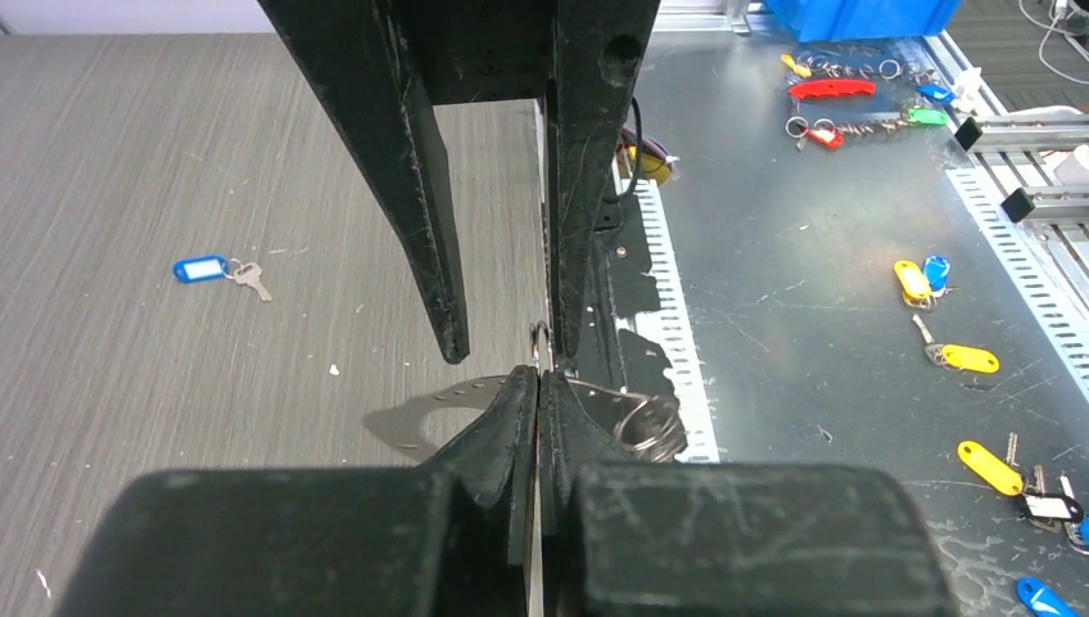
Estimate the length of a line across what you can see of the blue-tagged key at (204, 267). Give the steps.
Physical size ≈ 4.9 cm
Endpoints: (174, 273), (228, 264)
Size in the image = √((228 - 174)² + (273 - 264)²) = 55 px
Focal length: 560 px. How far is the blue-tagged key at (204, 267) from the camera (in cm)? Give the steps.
Depth = focal length · physical size / size in the image = 560 · 4.9 / 55 = 49.9 cm
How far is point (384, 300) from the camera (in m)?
0.522
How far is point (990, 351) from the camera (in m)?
0.502
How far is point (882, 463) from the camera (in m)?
0.446
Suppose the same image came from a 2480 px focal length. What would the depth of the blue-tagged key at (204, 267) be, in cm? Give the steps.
Depth = focal length · physical size / size in the image = 2480 · 4.9 / 55 = 220.9 cm
